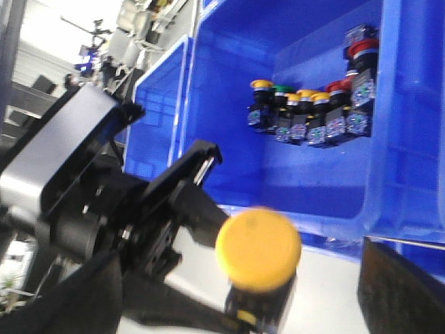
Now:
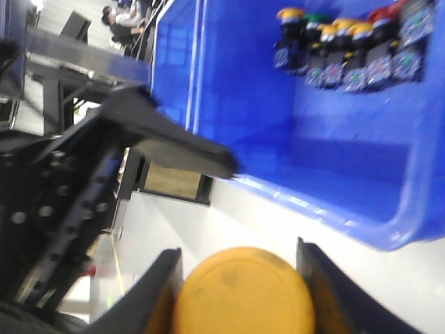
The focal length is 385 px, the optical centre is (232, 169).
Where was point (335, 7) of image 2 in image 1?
[298, 81]
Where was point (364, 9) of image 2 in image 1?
[321, 83]
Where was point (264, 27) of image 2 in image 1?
[239, 94]
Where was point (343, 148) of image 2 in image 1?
[308, 193]
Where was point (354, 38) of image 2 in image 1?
[315, 103]
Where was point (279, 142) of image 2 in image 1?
[250, 190]
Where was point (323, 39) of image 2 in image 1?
[289, 104]
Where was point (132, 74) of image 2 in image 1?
hidden
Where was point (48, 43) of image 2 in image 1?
[31, 100]
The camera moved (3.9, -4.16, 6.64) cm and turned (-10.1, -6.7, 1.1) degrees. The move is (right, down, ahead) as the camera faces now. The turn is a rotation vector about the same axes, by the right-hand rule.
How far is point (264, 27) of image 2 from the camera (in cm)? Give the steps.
Match in image 1: (239, 94)
Lens distortion: small
Without the rotation = (239, 94) rotated by (10.1, 6.7, -1.1) degrees = (284, 19)
Parallax in x = 284 − 264 = 20 px
Pixels from centre = 284 − 232 = 52 px
Depth = (focal length × move right − pixels from centre × move ahead) / parallax = (385 × 3.9 − 52 × 6.64) / 20 = (1501.5 − 345.28) / 20 = 1156.22 / 20 = 57.8 cm
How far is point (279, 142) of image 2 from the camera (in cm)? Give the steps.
Match in image 1: (250, 190)
Lens distortion: small
Without the rotation = (250, 190) rotated by (10.1, 6.7, -1.1) degrees = (296, 121)
Parallax in y = 121 − 142 = -21 px
Pixels from centre = 121 − 169 = -48 px
Depth = (focal length × move down − pixels from centre × move ahead) / parallax = (385 × (-4.16) − (-48) × 6.64) / (-21) = (-1601.6 − (-318.72)) / (-21) = -1282.88 / (-21) = 61.1 cm
